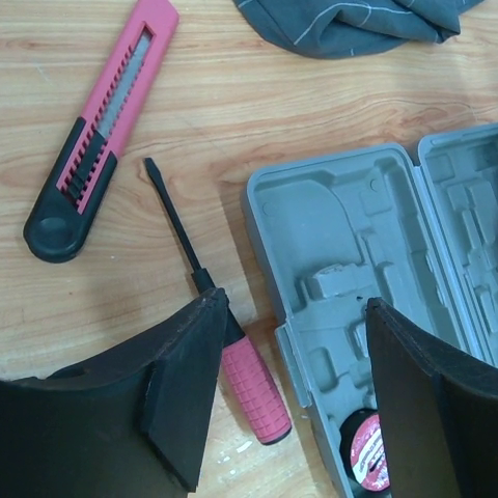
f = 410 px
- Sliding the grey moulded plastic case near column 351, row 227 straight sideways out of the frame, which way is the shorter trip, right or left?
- right
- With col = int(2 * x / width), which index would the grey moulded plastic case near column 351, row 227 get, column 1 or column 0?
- column 1
